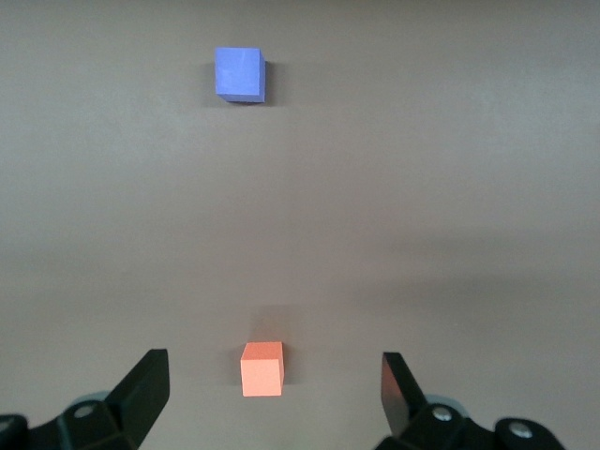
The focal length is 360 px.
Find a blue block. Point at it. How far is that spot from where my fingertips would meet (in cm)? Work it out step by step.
Where the fingertips would meet: pixel (278, 358), depth ≈ 16.4 cm
Blue block: pixel (240, 70), depth ≈ 47.9 cm
Forward = object depth − fingertip depth = 47.9 − 16.4 = 31.5 cm
Right of the fingertips ≈ -7.1 cm
Down from the fingertips ≈ -26.6 cm
Distance = √(forward² + right² + down²) = √(31.5² + (-7.1)² + (-26.6)²) = 41.8 cm
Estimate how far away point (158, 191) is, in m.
0.572
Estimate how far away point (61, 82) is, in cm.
54.3
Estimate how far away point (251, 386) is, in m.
0.568
